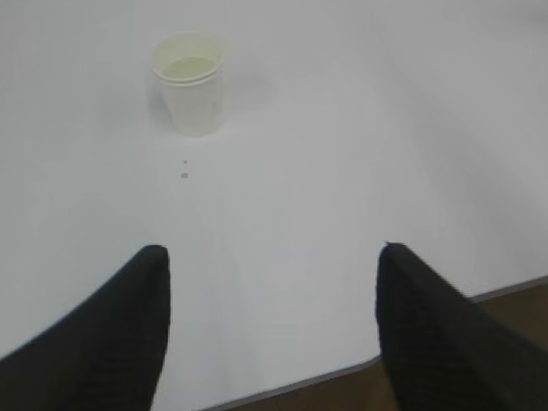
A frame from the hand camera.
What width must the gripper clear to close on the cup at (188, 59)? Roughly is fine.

Around 6 cm across.

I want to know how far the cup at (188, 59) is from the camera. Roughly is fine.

The camera is 52 cm from the cup at (188, 59).

